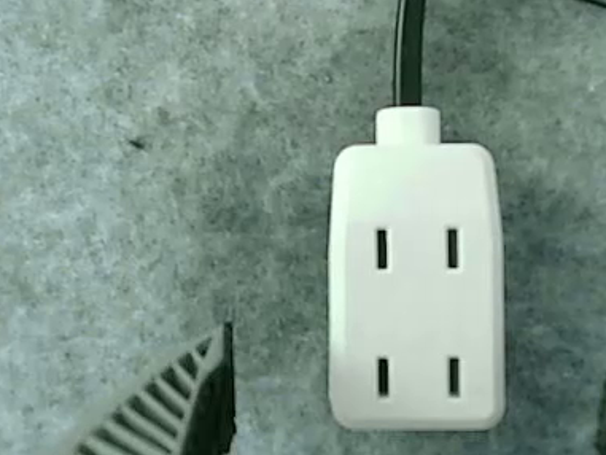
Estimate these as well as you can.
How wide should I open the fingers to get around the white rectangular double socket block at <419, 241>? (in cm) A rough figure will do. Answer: 3 centimeters
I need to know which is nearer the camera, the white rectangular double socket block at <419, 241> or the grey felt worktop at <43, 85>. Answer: The white rectangular double socket block
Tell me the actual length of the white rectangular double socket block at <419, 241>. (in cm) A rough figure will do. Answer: 5 centimeters
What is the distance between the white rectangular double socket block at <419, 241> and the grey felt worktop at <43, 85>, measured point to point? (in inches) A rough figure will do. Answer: 3 inches
